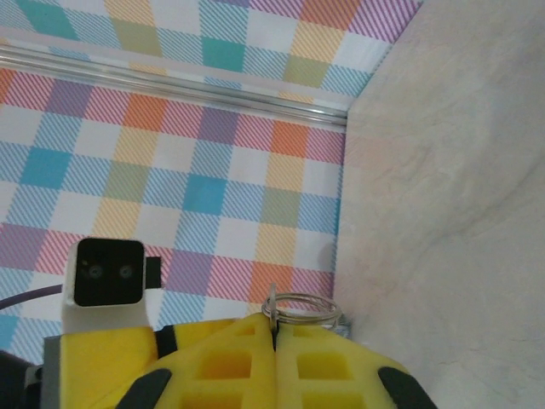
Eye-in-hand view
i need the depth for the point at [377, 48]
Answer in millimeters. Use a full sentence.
The point at [377, 48] is at a depth of 611 mm.
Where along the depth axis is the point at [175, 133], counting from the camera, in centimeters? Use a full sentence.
Looking through the camera, the point at [175, 133] is about 77.9 cm away.
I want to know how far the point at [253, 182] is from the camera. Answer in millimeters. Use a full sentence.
The range from the camera to the point at [253, 182] is 774 mm.
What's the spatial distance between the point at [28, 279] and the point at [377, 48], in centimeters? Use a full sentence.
The distance from the point at [28, 279] to the point at [377, 48] is 80.7 cm.
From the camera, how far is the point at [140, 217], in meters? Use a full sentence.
The camera is separated from the point at [140, 217] by 0.718 m.
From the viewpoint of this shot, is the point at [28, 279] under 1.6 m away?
yes
